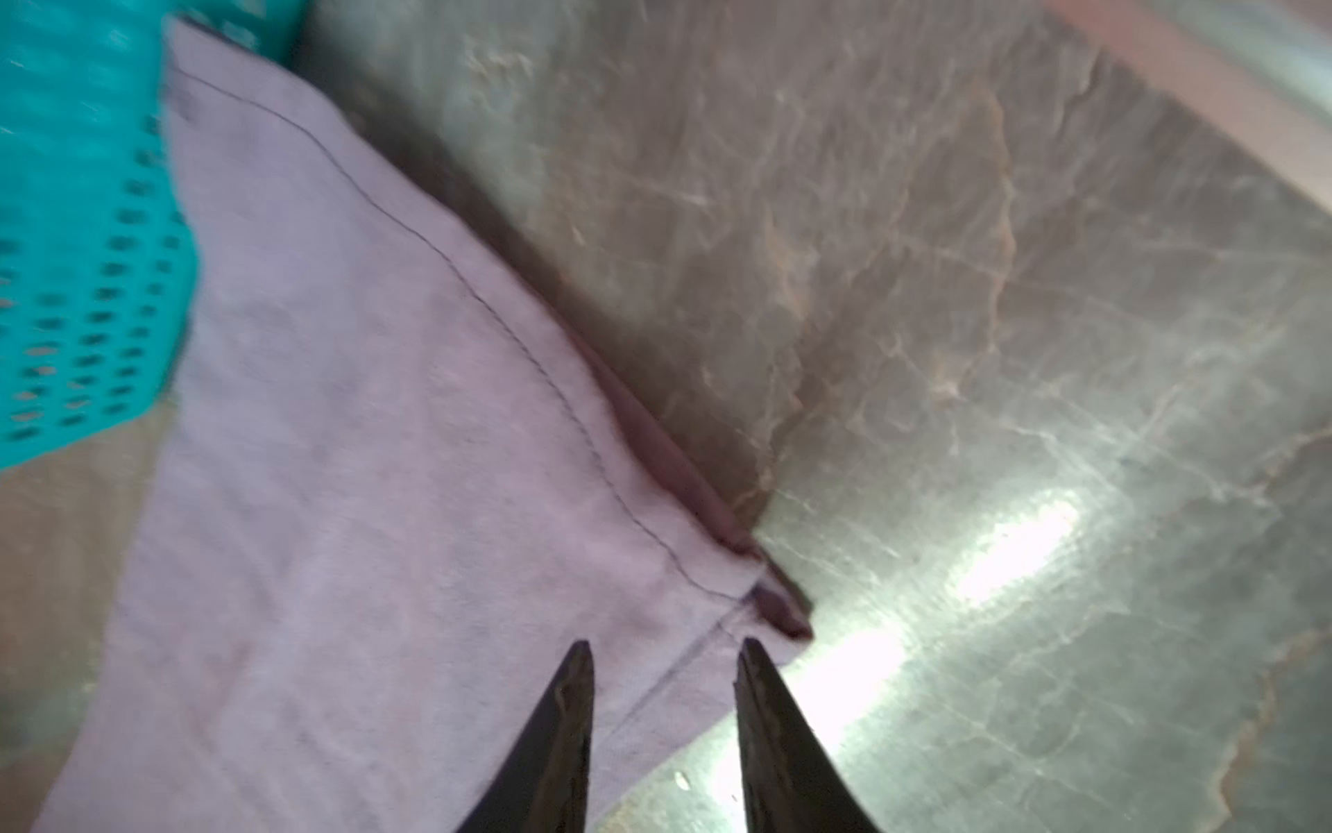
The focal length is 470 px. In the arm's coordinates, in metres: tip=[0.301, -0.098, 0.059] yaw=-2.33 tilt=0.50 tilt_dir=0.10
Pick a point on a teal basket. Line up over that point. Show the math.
Teal basket: at (118, 345)
Spot straight below the gripper: (706, 579)
Error right in the picture ≈ -0.220 m
Error up in the picture ≈ 0.057 m
Picture right, in the arm's axes = (cos(yaw), sin(yaw)) = (cos(-2.33), sin(-2.33)) = (-0.688, -0.725)
Picture up, in the arm's axes = (-sin(yaw), cos(yaw)) = (0.725, -0.688)
Move = error right × picture right + error up × picture up = -0.220 × (-0.688, -0.725) + 0.057 × (0.725, -0.688) = (0.193, 0.120) m
Target = tip + move = (0.301, -0.098) + (0.193, 0.120) = (0.494, 0.022) m
Distance to move = √(0.193² + 0.120²) = 0.227 m
Lined up to begin with (within 0.02 m)? 0.227 ≥ 0.02, so no
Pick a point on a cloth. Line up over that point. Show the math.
Cloth: at (409, 516)
Spot straight below the gripper: (706, 579)
Error right in the picture ≈ -0.104 m
Error up in the picture ≈ 0.003 m
Picture right, in the arm's axes = (cos(yaw), sin(yaw)) = (cos(-2.33), sin(-2.33)) = (-0.688, -0.725)
Picture up, in the arm's axes = (-sin(yaw), cos(yaw)) = (0.725, -0.688)
Move = error right × picture right + error up × picture up = -0.104 × (-0.688, -0.725) + 0.003 × (0.725, -0.688) = (0.074, 0.073) m
Target = tip + move = (0.301, -0.098) + (0.074, 0.073) = (0.375, -0.025) m
Distance to move = √(0.074² + 0.073²) = 0.104 m
Lined up to begin with (within 0.02 m)? 0.104 ≥ 0.02, so no
